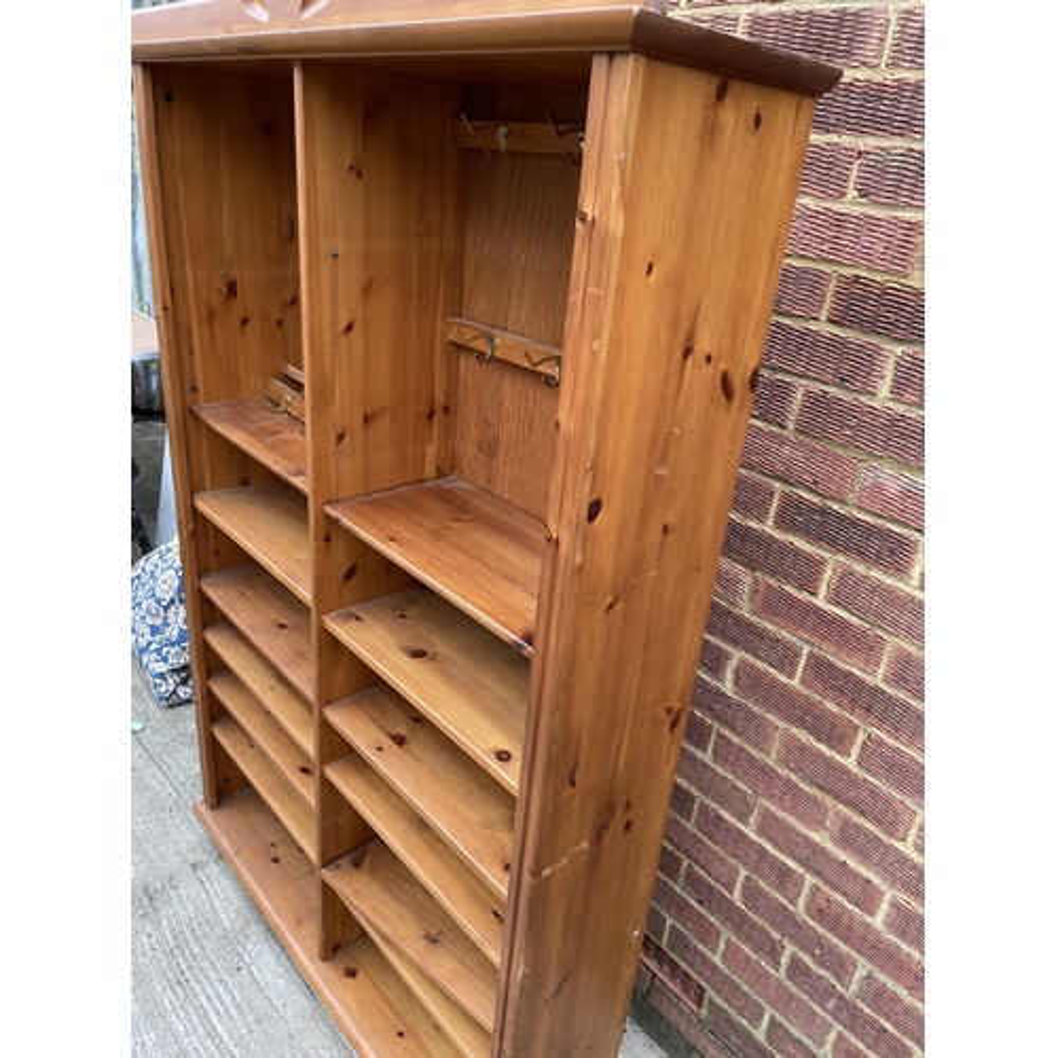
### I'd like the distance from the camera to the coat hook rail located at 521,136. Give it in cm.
227.3 cm

